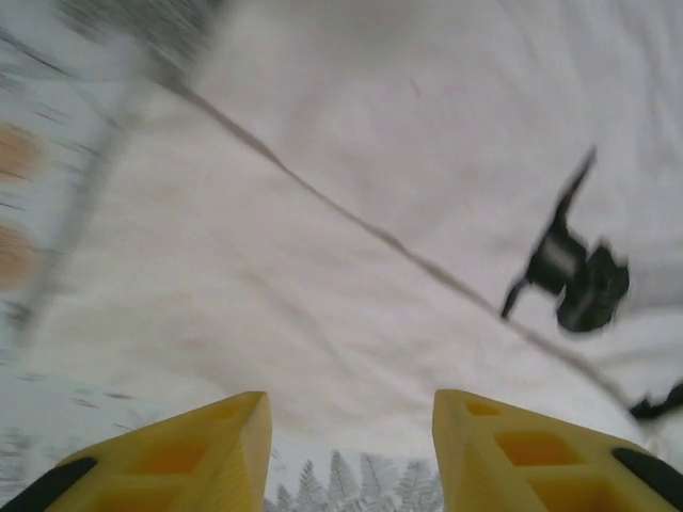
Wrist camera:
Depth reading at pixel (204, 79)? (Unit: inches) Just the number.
6.1
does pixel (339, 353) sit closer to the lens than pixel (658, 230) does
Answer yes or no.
Yes.
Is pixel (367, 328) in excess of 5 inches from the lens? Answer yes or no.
Yes.
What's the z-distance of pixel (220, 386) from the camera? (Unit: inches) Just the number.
7.9
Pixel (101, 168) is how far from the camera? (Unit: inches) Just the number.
6.0
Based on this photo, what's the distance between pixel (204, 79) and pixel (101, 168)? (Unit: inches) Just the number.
2.0
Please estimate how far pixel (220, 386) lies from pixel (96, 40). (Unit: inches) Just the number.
6.0
